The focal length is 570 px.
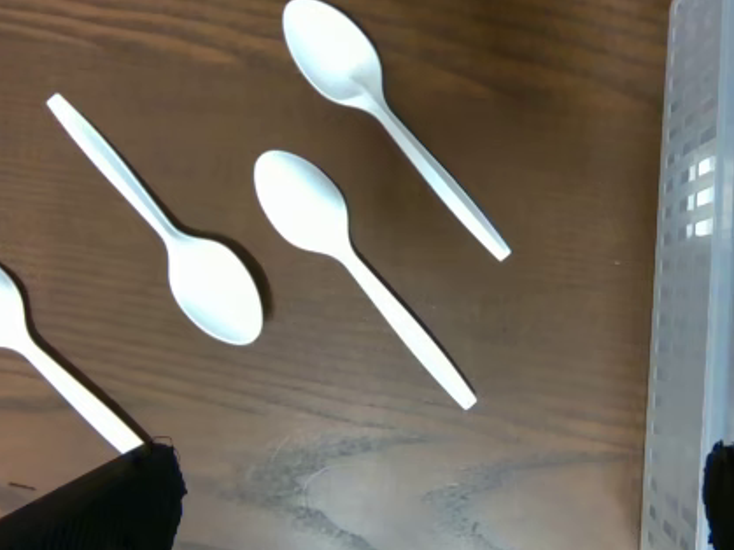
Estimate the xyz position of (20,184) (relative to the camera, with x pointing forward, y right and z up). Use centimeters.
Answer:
(31.6, -17.8, 4.7)

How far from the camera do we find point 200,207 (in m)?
0.307

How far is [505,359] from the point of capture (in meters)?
0.288

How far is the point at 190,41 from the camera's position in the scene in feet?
1.021

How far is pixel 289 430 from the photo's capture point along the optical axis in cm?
29.8

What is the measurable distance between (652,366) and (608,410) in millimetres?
32

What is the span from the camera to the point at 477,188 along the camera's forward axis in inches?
11.55

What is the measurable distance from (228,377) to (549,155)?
20.3 centimetres

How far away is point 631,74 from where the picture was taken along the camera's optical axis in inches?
11.35

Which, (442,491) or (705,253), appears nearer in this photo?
(705,253)

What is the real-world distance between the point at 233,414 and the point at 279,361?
35 mm

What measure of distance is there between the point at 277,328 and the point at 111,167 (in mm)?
121

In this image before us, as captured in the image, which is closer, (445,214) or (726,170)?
(726,170)

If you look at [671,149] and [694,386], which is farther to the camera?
[671,149]

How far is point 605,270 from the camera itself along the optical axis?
0.285 m

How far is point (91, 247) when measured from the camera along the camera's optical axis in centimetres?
31.1

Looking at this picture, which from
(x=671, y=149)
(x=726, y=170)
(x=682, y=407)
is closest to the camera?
(x=726, y=170)

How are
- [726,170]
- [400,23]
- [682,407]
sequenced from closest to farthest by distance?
[726,170] → [682,407] → [400,23]

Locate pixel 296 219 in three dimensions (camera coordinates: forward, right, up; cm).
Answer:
(30.0, -3.5, 2.8)

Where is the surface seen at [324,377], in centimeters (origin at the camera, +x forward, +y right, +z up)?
(29.7, -2.1, -5.3)

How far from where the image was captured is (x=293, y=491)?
296 millimetres

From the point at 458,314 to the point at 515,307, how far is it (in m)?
0.030

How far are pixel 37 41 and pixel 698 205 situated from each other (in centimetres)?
33.9
